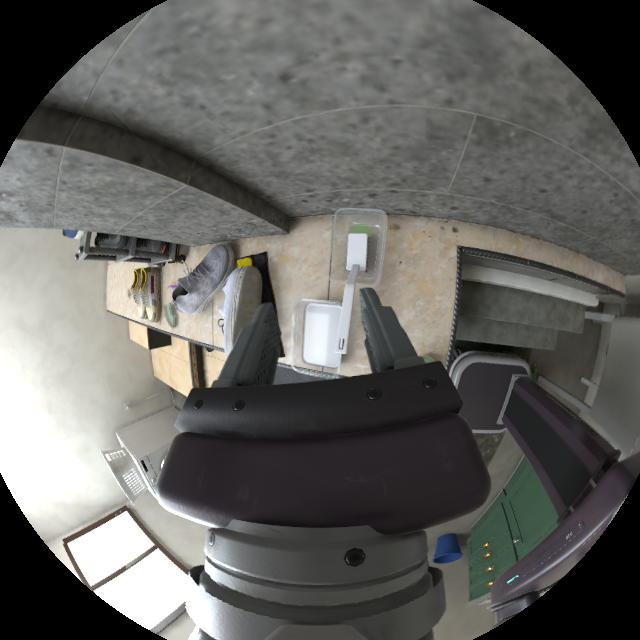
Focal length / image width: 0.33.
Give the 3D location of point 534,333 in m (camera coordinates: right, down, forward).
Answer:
(0.974, 0.061, 0.618)

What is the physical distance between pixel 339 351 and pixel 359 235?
0.25 metres

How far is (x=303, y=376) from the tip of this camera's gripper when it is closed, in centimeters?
75.3

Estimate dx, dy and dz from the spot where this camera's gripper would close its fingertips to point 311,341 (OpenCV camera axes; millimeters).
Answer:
(-19, 57, 358)

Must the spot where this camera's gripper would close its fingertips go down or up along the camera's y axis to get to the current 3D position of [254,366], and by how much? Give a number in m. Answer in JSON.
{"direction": "down", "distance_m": 0.028}

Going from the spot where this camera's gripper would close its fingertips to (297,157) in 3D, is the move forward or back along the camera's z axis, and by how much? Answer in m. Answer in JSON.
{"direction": "forward", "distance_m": 0.093}

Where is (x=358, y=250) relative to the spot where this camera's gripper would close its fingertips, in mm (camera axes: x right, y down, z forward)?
(84, -144, 286)

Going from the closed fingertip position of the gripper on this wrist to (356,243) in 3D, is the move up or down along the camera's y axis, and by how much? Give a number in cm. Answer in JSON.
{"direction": "up", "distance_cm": 16.0}

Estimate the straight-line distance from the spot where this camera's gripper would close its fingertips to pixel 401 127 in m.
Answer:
0.23

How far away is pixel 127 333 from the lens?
1.46 m

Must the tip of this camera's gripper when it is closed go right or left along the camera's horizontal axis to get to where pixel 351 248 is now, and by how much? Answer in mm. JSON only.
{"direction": "right", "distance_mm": 70}

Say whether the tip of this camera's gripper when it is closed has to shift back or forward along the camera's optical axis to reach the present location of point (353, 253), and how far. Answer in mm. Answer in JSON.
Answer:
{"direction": "forward", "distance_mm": 290}

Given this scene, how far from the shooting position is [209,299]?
2.091 feet

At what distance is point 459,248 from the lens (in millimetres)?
391

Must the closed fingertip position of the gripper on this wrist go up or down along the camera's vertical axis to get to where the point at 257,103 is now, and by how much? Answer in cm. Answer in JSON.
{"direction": "up", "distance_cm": 21.7}

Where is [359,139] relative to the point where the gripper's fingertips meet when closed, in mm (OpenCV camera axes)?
(50, -218, 41)

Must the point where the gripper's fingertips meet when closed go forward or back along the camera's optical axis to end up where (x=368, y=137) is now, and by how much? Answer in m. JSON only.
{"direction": "forward", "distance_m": 0.035}

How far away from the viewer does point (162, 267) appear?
0.77 meters
